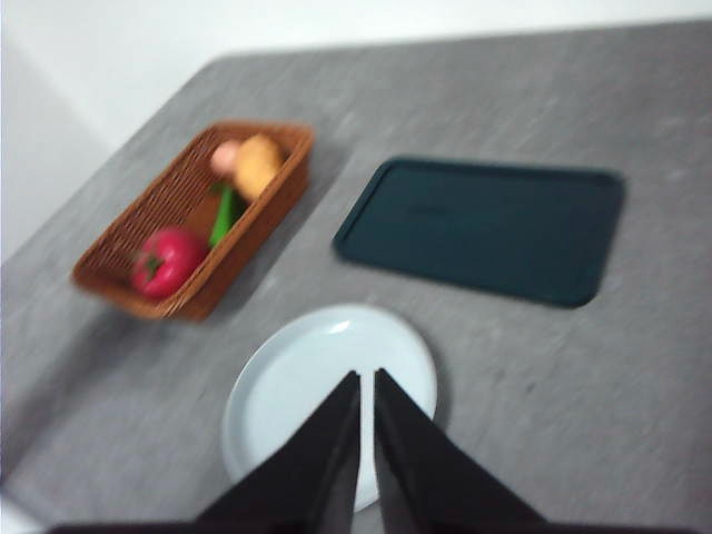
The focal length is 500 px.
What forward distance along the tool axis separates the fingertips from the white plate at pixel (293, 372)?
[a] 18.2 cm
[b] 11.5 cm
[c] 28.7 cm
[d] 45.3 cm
c
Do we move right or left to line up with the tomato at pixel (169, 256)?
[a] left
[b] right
a
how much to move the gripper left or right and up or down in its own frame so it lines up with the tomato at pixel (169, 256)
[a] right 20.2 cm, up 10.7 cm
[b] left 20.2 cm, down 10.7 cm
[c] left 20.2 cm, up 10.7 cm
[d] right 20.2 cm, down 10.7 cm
b
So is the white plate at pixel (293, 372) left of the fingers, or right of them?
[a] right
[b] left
b
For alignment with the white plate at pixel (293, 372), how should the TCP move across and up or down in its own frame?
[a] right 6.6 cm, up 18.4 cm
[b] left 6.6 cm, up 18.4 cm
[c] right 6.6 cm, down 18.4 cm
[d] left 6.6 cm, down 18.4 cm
d
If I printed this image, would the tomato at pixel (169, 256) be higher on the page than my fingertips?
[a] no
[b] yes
b
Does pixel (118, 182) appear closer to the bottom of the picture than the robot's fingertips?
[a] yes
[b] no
b
